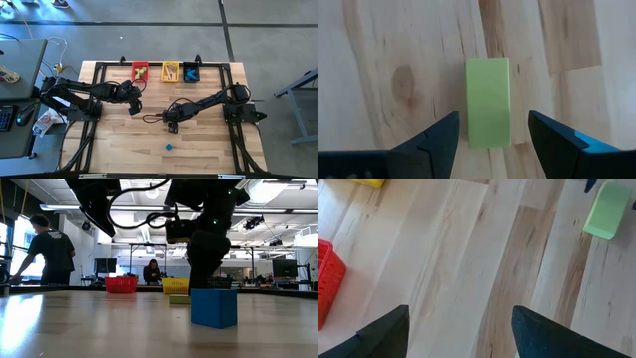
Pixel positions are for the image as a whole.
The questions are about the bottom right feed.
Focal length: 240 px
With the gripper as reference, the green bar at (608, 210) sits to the right.
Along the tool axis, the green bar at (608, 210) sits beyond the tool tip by 6.6 inches.
